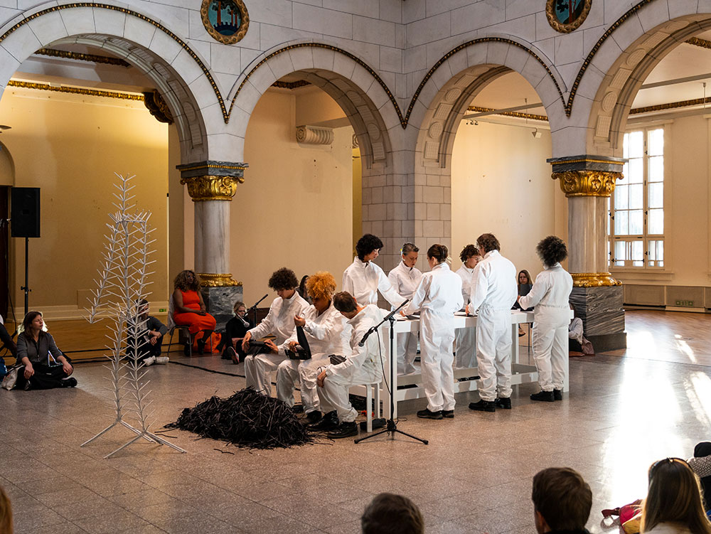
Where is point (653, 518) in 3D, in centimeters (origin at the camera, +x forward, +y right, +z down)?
(228, 83, 70)

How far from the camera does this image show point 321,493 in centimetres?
445

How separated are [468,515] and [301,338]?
2335mm

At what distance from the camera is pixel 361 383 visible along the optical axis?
19.3ft

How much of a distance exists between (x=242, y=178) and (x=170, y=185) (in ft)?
8.11

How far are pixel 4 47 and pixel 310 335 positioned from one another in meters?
5.02

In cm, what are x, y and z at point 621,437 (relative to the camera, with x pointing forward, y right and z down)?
(568, 185, 119)

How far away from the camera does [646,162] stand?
1706 cm

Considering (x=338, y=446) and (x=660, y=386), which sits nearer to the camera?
(x=338, y=446)

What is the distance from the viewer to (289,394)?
637cm

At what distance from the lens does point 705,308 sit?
16078mm

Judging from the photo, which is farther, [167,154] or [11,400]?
[167,154]

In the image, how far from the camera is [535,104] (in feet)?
47.4

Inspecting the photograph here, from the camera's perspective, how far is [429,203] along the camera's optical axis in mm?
11688

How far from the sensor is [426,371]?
21.2 ft

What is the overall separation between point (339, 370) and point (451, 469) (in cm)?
120

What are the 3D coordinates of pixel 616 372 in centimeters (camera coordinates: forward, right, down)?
(845, 270, 110)

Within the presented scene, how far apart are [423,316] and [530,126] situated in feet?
38.4

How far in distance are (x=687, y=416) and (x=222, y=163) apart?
6.21 meters

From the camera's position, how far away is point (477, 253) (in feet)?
26.0

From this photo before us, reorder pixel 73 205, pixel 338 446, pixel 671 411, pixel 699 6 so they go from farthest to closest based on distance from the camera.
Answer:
pixel 73 205 → pixel 699 6 → pixel 671 411 → pixel 338 446

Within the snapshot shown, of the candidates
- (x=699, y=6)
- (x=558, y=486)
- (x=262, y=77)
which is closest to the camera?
(x=558, y=486)
